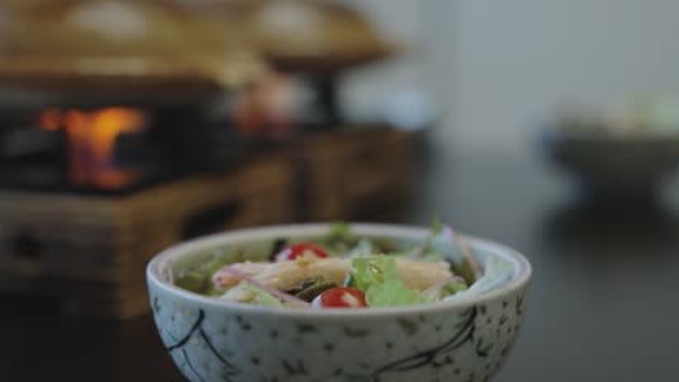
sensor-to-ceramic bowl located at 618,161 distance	1070 millimetres
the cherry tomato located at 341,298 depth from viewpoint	497 millimetres
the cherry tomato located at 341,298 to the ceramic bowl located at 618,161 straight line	614 millimetres
